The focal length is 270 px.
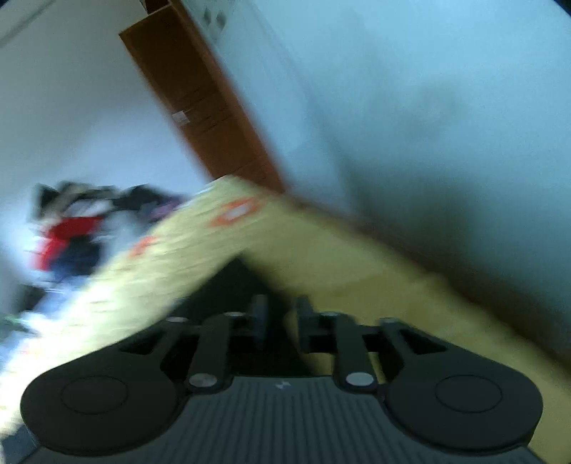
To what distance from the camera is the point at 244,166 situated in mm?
2459

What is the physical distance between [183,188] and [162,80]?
3.500 feet

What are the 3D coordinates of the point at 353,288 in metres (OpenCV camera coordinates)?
(0.050, 0.035, 0.184)

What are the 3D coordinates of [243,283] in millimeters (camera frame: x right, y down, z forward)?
(-37, 42, 247)

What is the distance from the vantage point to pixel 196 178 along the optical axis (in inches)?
93.43

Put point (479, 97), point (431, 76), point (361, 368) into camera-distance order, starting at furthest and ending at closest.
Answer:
point (431, 76) > point (479, 97) > point (361, 368)

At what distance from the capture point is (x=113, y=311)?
39.5 cm

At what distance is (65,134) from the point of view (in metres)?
1.735

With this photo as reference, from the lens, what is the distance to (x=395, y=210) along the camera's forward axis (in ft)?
2.233

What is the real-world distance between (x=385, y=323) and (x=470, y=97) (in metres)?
0.382

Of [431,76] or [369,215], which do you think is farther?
[369,215]

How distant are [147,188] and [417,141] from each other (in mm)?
2289

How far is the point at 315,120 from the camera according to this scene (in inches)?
31.09

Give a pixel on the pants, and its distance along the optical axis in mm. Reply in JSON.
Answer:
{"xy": [228, 286], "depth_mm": 251}

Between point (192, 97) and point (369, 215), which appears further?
point (192, 97)

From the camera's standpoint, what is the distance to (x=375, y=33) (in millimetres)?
342

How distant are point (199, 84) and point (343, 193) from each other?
1.925m

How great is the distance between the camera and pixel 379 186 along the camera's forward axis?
0.689 m
